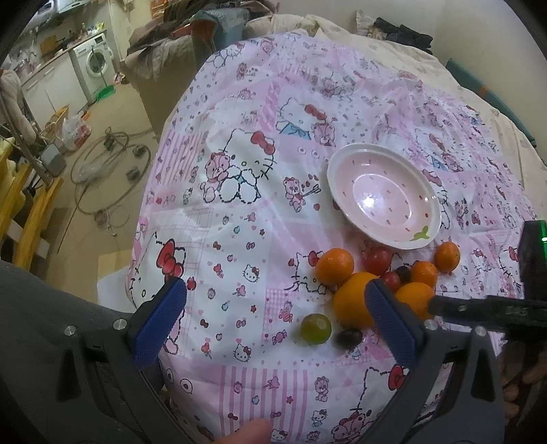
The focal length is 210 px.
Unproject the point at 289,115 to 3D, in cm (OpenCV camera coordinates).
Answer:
(2.7, -19.3, 35.8)

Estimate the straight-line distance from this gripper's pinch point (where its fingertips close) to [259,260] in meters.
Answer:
0.093

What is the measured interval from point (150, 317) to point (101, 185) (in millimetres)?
1235

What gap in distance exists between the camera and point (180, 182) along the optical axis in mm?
285

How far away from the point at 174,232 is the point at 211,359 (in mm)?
151

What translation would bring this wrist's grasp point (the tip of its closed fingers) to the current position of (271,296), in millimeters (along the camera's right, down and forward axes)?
(-3, 43, 72)

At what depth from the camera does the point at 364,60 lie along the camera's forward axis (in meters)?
0.577

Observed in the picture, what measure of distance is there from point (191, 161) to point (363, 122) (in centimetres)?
33.6

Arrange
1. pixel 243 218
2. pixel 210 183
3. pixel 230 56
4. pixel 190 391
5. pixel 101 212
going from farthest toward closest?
pixel 101 212, pixel 230 56, pixel 210 183, pixel 243 218, pixel 190 391

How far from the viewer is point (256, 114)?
329 mm

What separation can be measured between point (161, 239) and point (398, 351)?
26.0cm

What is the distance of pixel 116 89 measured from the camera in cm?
156.0

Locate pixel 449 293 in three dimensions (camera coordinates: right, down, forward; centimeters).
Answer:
(25.1, 10.8, 21.2)

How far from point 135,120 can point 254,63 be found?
49.37 inches

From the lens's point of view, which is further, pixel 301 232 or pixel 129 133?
pixel 129 133

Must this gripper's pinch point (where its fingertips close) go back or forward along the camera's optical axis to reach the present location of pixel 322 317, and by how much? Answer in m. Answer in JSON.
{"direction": "forward", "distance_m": 0.051}

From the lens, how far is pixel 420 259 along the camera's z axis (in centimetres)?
24.6

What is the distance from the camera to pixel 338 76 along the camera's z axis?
446 millimetres

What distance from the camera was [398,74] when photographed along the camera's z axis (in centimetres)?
61.9

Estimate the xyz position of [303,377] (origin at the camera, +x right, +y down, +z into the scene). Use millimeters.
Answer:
(28, 152, 160)

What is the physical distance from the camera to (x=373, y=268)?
0.227 metres

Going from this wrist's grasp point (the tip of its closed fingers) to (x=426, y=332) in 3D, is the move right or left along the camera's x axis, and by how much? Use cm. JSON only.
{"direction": "right", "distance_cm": 5.6}

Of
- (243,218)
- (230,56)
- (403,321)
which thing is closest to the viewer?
(403,321)

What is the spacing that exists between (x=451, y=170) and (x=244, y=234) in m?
0.463

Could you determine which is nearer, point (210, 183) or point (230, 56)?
point (210, 183)

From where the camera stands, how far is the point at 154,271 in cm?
21.0

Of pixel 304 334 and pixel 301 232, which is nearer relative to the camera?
pixel 304 334
